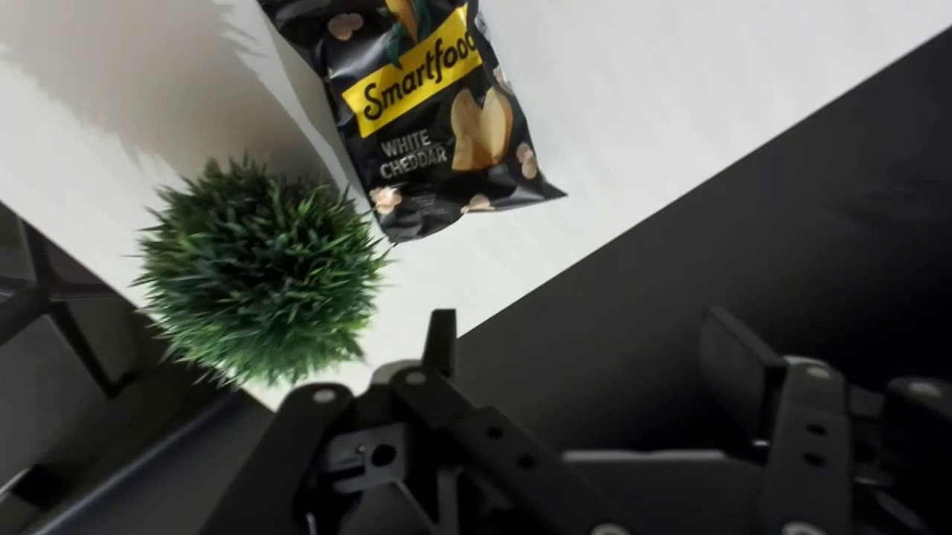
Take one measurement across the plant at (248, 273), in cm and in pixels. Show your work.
Real size ≈ 12.8 cm
Opposite edges: (142, 237), (371, 315)
Size in the image = √((371 − 142)² + (315 − 237)²) = 242 px
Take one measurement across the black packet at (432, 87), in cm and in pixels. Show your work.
Real size ≈ 9.9 cm
Opposite edges: (338, 131), (497, 58)
Size in the image = √((497 − 338)² + (131 − 58)²) = 175 px
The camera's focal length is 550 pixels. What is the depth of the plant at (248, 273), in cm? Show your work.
Depth = focal length × real size / size in the image = 550 × 12.8 / 242 = 29.1 cm
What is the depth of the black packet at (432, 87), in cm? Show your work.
Depth = focal length × real size / size in the image = 550 × 9.9 / 175 = 31.1 cm
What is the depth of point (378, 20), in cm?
29.2
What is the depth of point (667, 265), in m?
0.386
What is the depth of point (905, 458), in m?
0.112
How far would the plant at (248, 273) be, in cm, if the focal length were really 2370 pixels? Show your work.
Depth = focal length × real size / size in the image = 2370 × 12.8 / 242 = 125.4 cm
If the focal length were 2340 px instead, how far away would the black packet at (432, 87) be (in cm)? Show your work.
Depth = focal length × real size / size in the image = 2340 × 9.9 / 175 = 132.4 cm
